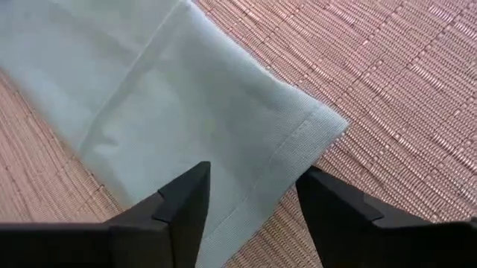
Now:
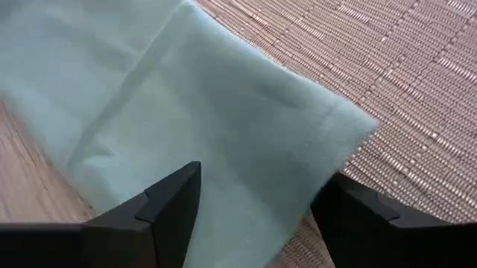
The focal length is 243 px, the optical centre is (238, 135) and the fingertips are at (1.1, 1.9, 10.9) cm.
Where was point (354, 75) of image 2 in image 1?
[334, 77]
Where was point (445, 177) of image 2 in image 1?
[400, 173]
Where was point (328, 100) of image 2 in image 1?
[308, 105]
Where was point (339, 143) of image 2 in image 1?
[315, 142]
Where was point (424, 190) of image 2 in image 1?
[381, 182]
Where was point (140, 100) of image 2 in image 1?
[141, 93]
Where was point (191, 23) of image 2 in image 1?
[187, 23]
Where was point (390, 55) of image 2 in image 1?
[369, 59]
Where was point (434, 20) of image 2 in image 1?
[413, 26]
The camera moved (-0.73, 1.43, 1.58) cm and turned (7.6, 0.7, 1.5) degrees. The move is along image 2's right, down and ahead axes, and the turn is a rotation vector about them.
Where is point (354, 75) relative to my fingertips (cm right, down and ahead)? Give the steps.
Match in image 1: (334, 77)
Lens distortion: small
Corrected for the turn = (334, 77) rotated by (-7.6, -0.7, -1.5) degrees = (327, 108)
Disparity in y = 108 - 75 = 33 px
Pixels from centre = 108 - 135 = -27 px
Depth = (focal length * move down - pixels from centre * move ahead) / disparity = (243 * 1.43 - (-27) * 1.58) / 33 = (347.49 - (-42.66)) / 33 = 390.15 / 33 = 11.8 cm
Right of the camera = (x - centre x) * depth / focal length = (354 - 238) * 11.8 / 243 = 5.6 cm
Down from the camera = (y - centre y) * depth / focal length = (75 - 135) * 11.8 / 243 = -2.9 cm
From the fingertips = (right, down, depth) - fingertips = (5.6, -2.9, 11.8) - (1.1, 1.9, 10.9) = (4.5, -4.8, 0.9) cm
Would the fingertips close on that exact spot? no
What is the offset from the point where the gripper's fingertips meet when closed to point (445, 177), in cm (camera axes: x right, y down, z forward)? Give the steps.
Match in image 1: (400, 173)
Lens distortion: small
Corrected for the turn = (400, 173) rotated by (-7.6, -0.7, -1.5) degrees = (402, 202)
Disparity in x = 402 - 445 = -43 px
Pixels from centre = 402 - 238 = 164 px
Depth = (focal length * move right - pixels from centre * move ahead) / disparity = (243 * (-0.73) - 164 * 1.58) / (-43) = (-177.39 - 259.12) / (-43) = -436.51 / (-43) = 10.2 cm
Right of the camera = (x - centre x) * depth / focal length = (445 - 238) * 10.2 / 243 = 8.7 cm
Down from the camera = (y - centre y) * depth / focal length = (177 - 135) * 10.2 / 243 = 1.8 cm
From the fingertips = (right, down, depth) - fingertips = (8.7, 1.8, 10.2) - (1.1, 1.9, 10.9) = (7.6, -0.1, -0.7) cm
Would the fingertips close on that exact spot? no
